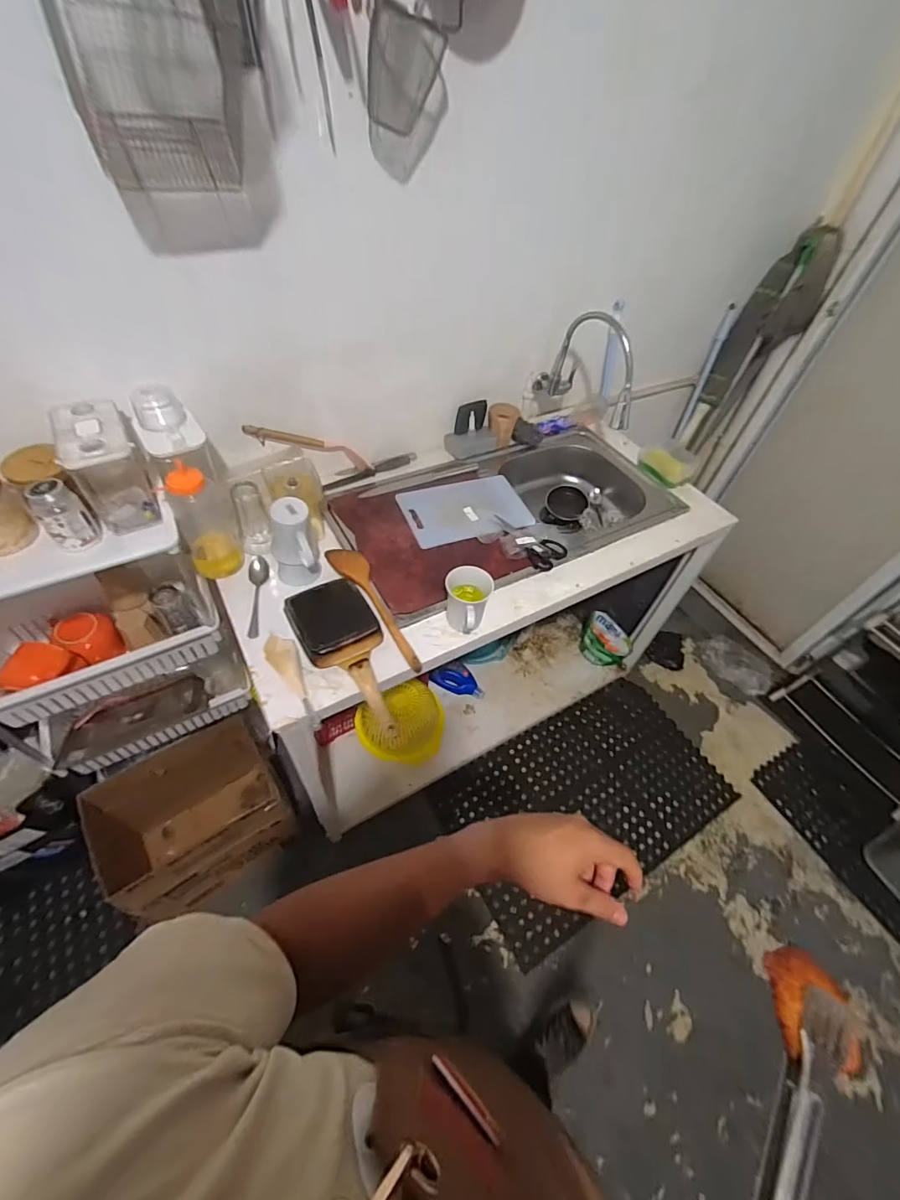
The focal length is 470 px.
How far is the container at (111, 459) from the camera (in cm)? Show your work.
Endpoints: (73, 403), (136, 531)
Physical span ≈ 25.4 cm
Span in the image = √((136 − 73)² + (531 − 403)²) = 143 px
Distance from the camera = focal length × physical span ÷ span in the image = 470 × 25.4 ÷ 143 = 83.5 cm
